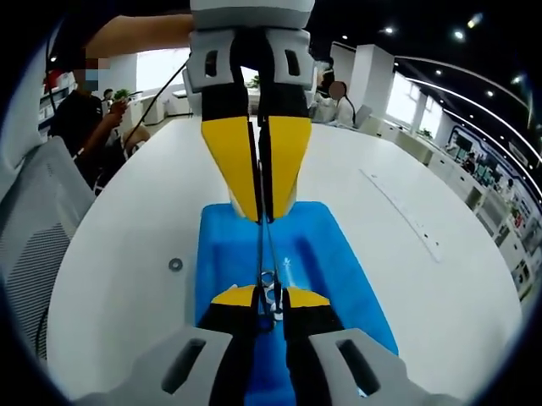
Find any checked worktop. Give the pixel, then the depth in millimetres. Not in frame.
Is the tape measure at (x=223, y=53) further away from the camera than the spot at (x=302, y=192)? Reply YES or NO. Tape measure not visible.
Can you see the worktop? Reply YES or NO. YES.
